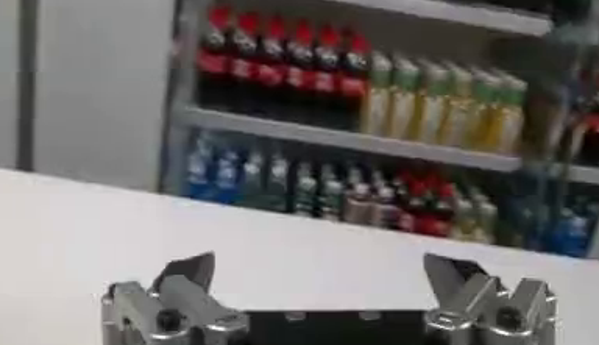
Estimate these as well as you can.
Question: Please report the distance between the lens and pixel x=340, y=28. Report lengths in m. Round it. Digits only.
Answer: 1.5

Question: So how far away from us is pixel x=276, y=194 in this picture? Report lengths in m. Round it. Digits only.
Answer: 1.4

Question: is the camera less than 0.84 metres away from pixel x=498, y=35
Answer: No

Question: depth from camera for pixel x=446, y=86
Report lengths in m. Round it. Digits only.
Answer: 1.3

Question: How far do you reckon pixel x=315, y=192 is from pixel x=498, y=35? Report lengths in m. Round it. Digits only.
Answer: 0.8

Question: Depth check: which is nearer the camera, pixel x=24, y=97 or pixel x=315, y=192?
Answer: pixel x=315, y=192

